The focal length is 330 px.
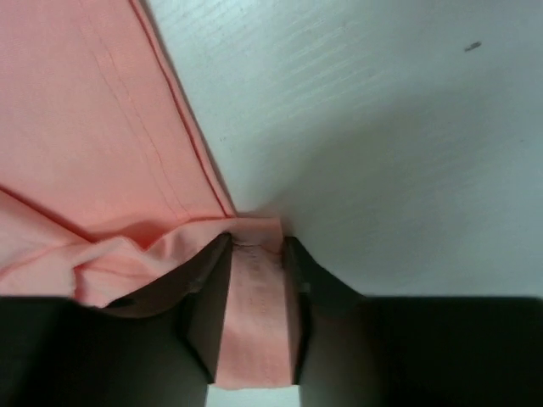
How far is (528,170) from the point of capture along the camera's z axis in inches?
4.35

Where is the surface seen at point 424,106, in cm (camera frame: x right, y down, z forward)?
(4.9, -3.3, 10.6)

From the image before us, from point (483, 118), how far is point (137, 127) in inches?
4.85

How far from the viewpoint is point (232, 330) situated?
0.623 feet

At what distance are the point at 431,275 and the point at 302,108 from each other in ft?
0.302

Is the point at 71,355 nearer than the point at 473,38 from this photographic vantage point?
Yes

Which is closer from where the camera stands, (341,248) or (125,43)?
(125,43)

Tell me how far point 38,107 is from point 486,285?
0.204 metres

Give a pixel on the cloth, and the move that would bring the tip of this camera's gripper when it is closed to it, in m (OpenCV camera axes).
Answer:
[94,144], offset (-0.070, -0.044, -0.008)

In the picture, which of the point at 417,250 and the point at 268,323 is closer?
the point at 417,250

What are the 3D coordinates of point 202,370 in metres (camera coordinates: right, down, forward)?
(-0.018, 0.041, 0.085)

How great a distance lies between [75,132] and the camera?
0.458 feet

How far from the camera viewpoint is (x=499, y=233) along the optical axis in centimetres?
12.6

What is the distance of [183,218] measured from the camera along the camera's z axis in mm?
152

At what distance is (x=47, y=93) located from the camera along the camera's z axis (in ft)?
0.431

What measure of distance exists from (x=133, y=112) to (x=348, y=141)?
0.082 meters

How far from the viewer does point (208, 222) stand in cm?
14.7

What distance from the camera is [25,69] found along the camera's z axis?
127mm
